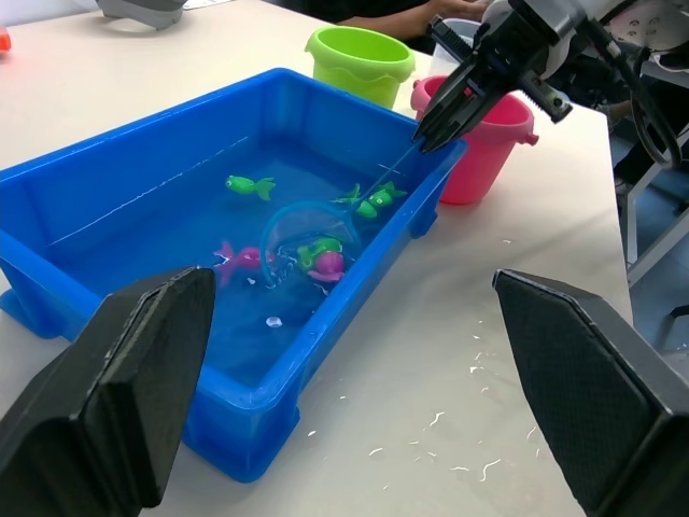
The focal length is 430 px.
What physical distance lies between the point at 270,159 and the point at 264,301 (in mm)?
177

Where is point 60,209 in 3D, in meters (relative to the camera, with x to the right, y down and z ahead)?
(-0.168, -0.029, 0.252)

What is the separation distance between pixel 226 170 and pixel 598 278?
0.349 metres

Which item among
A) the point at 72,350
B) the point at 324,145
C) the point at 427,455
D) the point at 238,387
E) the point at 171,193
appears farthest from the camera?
the point at 324,145

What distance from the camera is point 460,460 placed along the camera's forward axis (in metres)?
0.234

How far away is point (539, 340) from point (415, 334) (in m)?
0.216

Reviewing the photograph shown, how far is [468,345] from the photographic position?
29.6cm

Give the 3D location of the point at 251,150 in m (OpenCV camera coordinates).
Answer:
(-0.084, -0.100, 0.395)

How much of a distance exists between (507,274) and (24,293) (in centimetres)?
24.0

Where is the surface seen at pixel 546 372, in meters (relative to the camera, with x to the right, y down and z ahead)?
(0.039, 0.022, 0.079)

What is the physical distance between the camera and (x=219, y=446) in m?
0.206

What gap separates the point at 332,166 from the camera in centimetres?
42.7

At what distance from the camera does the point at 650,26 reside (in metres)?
0.312

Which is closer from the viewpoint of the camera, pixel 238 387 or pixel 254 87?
pixel 238 387

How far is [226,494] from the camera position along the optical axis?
0.654ft

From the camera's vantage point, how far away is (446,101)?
0.985 feet

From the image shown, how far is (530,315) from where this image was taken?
8.6 cm

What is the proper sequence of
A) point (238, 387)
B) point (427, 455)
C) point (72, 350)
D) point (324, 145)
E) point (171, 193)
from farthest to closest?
1. point (324, 145)
2. point (171, 193)
3. point (427, 455)
4. point (238, 387)
5. point (72, 350)

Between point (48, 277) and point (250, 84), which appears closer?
point (48, 277)

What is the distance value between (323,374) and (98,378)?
0.210 meters

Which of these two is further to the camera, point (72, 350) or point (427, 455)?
point (427, 455)

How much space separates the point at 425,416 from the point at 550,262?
0.717 ft

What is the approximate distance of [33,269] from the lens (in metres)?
0.193
